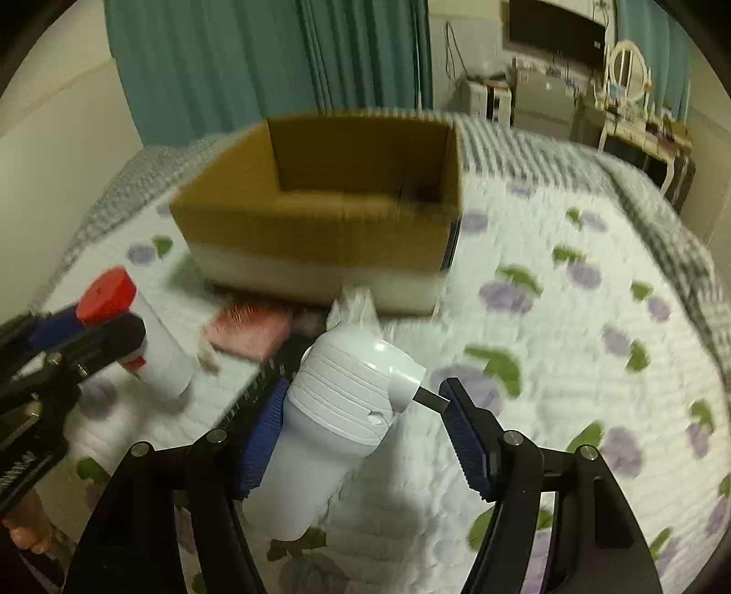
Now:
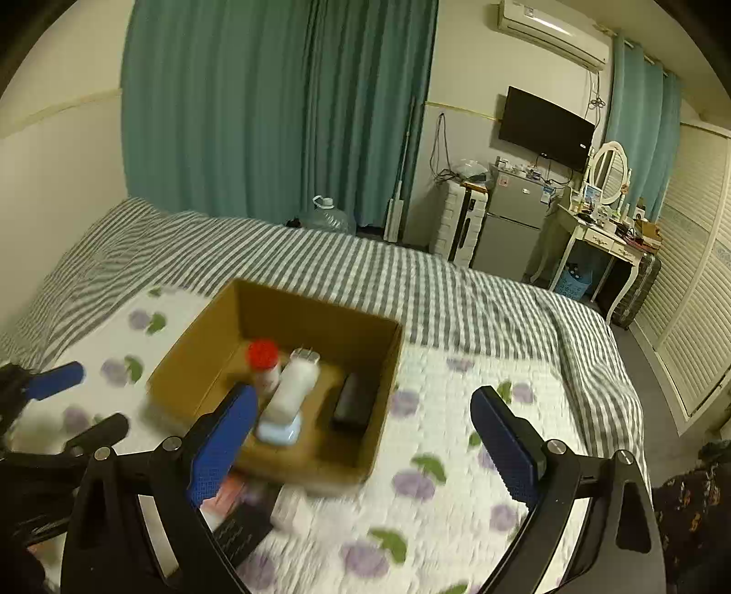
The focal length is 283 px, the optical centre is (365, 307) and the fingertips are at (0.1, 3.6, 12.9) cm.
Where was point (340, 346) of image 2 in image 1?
[389, 171]
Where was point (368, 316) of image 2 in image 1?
[413, 122]
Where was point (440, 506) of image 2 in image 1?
[544, 321]
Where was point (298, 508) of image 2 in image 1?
[365, 308]
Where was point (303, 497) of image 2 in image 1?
[370, 301]
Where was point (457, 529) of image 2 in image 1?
[573, 349]
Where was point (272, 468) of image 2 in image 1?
[329, 247]
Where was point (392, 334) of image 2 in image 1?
[444, 139]
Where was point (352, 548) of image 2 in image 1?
[449, 372]
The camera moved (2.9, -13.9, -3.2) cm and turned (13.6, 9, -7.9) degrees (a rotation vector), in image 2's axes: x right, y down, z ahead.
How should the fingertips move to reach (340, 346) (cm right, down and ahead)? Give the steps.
In image 1: (389, 171)
Lens distortion: too large to triangulate
Estimated depth ≈ 36.5 cm
Right of the camera = (x - centre x) × depth / focal length = (340 - 365) × 36.5 / 283 = -3.2 cm
Down from the camera = (y - centre y) × depth / focal length = (346 - 307) × 36.5 / 283 = 5.0 cm
From the fingertips = (right, down, depth) - fingertips = (-3.2, 5.0, 36.5) - (0.1, 3.6, 12.9) = (-3.3, 1.4, 23.6) cm
Would the fingertips close on that exact spot? no
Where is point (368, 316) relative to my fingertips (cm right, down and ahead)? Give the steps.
In image 1: (413, 122)
Lens distortion: too large to triangulate
Estimated depth ≈ 32.7 cm
Right of the camera = (x - centre x) × depth / focal length = (368 - 365) × 32.7 / 283 = 0.3 cm
Down from the camera = (y - centre y) × depth / focal length = (316 - 307) × 32.7 / 283 = 1.0 cm
From the fingertips = (right, down, depth) - fingertips = (0.3, 1.0, 32.7) - (0.1, 3.6, 12.9) = (0.2, -2.6, 19.8) cm
Would the fingertips close on that exact spot? no
